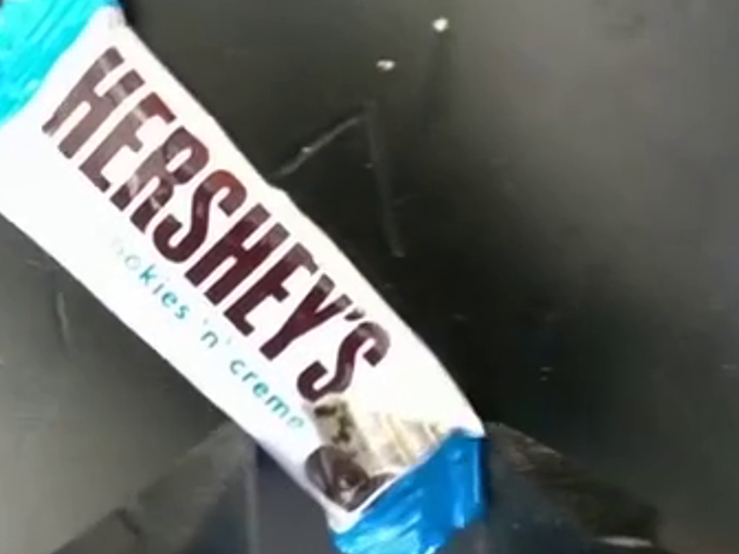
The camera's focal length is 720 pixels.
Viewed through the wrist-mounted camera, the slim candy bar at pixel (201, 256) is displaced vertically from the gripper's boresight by 3.4 centimeters up.
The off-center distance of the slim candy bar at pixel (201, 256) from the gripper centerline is 2.3 centimeters to the left.
